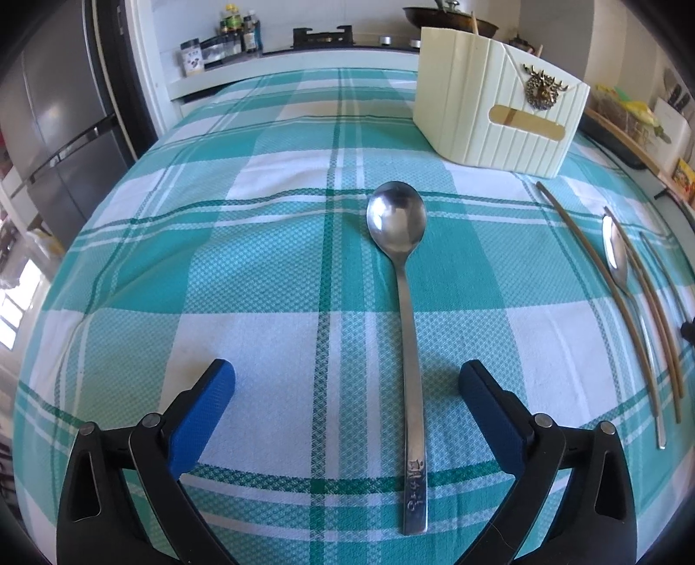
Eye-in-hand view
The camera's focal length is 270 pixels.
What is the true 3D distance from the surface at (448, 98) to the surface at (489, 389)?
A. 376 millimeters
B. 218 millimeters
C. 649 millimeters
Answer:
B.
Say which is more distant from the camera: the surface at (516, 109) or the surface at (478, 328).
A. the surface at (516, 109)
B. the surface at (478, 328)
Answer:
A.
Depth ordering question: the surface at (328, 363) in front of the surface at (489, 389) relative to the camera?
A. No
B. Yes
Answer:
A.
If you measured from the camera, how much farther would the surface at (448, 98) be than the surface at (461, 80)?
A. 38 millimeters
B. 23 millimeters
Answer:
B.
